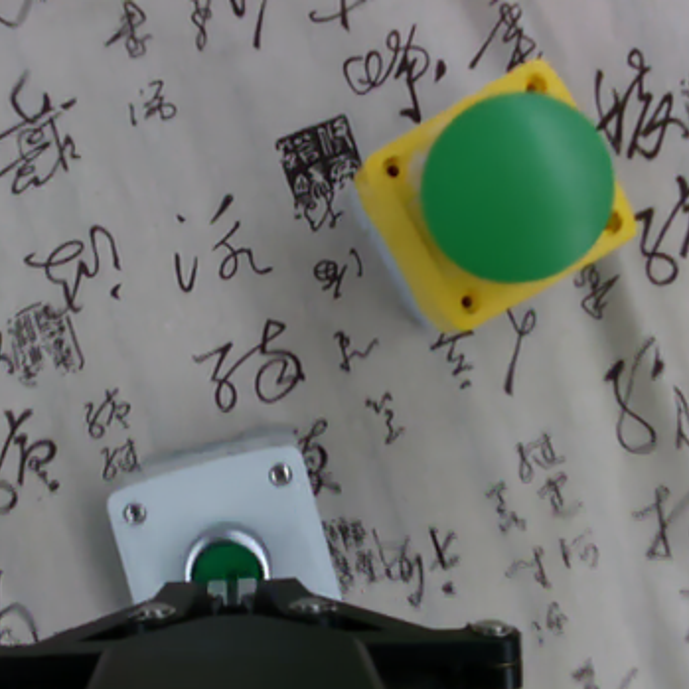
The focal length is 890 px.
[INFO] the green button at <518, 188>_width: 59 millimetres
[INFO] distance camera to the green button at <518, 188>: 278 millimetres
